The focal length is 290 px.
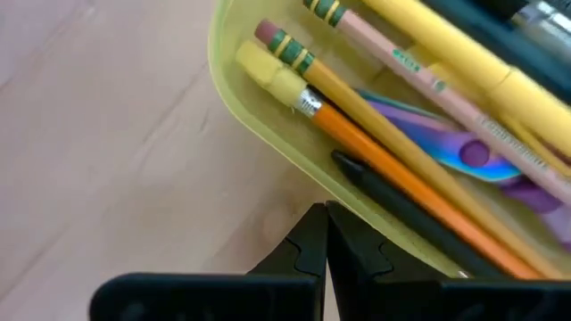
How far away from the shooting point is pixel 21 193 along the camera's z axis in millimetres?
97

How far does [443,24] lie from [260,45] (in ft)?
0.203

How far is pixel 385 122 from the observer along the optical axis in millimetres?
99

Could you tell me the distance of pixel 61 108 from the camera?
0.319 ft

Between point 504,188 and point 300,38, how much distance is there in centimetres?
9.2

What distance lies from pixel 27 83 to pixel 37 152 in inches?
0.92

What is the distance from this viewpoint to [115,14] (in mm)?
98

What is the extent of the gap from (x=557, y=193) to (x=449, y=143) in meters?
0.038

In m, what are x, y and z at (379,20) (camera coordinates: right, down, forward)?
(0.033, -0.052, 0.104)

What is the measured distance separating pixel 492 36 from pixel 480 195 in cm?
5.7

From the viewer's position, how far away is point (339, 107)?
0.329 feet

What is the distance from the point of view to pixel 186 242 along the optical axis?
106mm

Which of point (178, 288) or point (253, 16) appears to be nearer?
point (178, 288)

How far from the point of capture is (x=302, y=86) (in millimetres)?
98

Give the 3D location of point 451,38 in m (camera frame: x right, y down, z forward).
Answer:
(0.053, -0.041, 0.093)

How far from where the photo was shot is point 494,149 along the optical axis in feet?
0.317

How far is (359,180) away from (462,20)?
0.066 meters

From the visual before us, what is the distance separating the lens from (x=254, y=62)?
3.83 inches

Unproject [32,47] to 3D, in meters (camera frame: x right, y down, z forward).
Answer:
(-0.085, -0.039, 0.095)

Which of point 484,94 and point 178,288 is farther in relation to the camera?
point 484,94

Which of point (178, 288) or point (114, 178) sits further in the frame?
point (114, 178)
